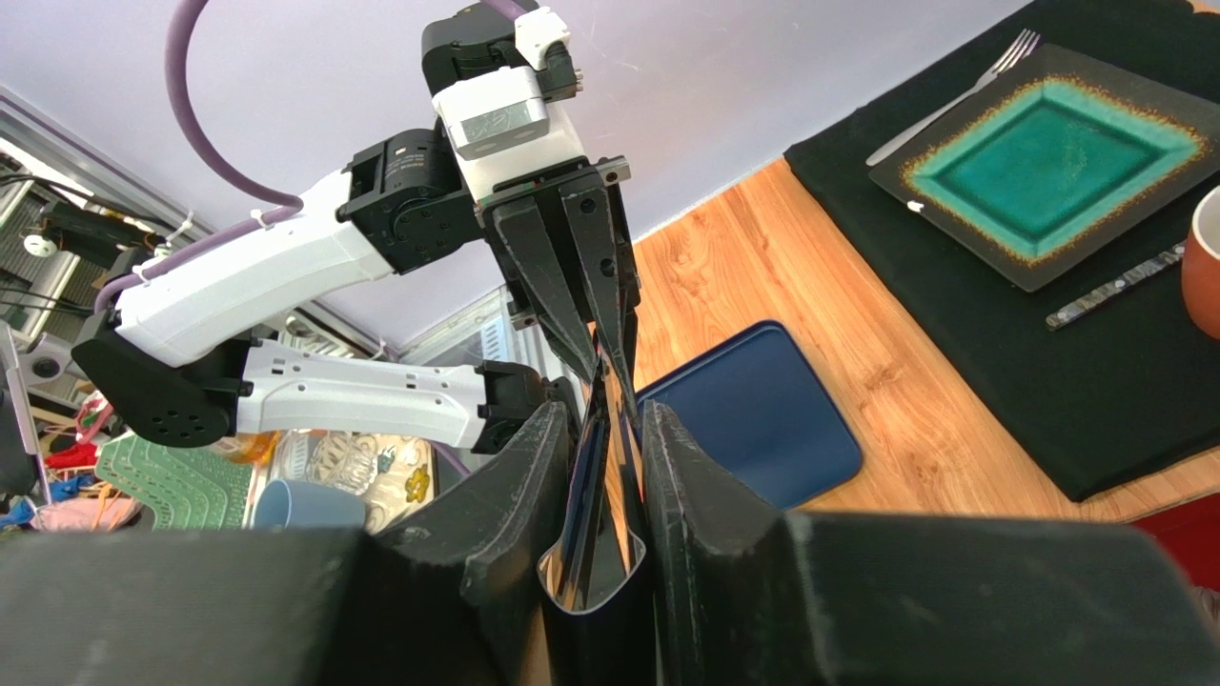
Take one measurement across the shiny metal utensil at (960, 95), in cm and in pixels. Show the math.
Actual span ≈ 20.2 cm
Edges: (878, 162), (1037, 33)
Span in pixels = √((1037 − 878)² + (162 − 33)²) = 205 px
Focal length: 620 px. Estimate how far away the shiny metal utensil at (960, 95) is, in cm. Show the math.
Distance from the camera = focal length × actual span / span in pixels = 620 × 20.2 / 205 = 61.1 cm
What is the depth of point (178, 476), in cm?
166.7
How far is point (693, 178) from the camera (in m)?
0.799
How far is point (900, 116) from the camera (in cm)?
66.3
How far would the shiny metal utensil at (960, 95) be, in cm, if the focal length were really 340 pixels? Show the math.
Distance from the camera = focal length × actual span / span in pixels = 340 × 20.2 / 205 = 33.5 cm
